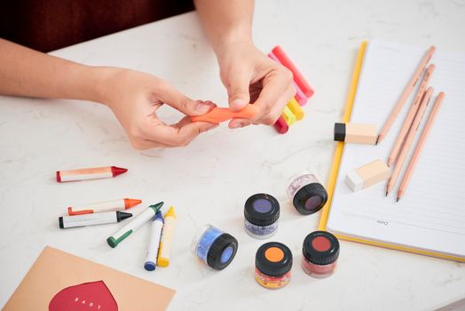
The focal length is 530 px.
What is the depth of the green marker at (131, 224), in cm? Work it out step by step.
Edge pixels: (108, 244), (163, 202)
Physical size across the line of sight: about 11.4 cm
Size in the image = sqrt((163 - 108)^2 + (244 - 202)^2) = 69 px
Distance from the camera = focal length * physical size / size in the image = 530 * 11.4 / 69 = 87.6 cm
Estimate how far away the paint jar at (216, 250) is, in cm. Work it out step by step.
Edge pixels: (198, 239), (234, 257)
Physical size across the line of sight: about 6.2 cm
Size in the image = sqrt((234 - 198)^2 + (257 - 239)^2) = 40 px
Distance from the camera = focal length * physical size / size in the image = 530 * 6.2 / 40 = 82.2 cm
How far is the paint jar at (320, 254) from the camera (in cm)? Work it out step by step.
Edge pixels: (320, 230), (320, 278)
Physical size across the line of sight: about 7.1 cm
Size in the image = 278 - 230 = 48 px
Distance from the camera = focal length * physical size / size in the image = 530 * 7.1 / 48 = 78.4 cm
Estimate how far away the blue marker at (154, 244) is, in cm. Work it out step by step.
Edge pixels: (159, 210), (149, 271)
Physical size across the line of sight: about 9.8 cm
Size in the image = sqrt((159 - 149)^2 + (271 - 210)^2) = 62 px
Distance from the camera = focal length * physical size / size in the image = 530 * 9.8 / 62 = 83.8 cm
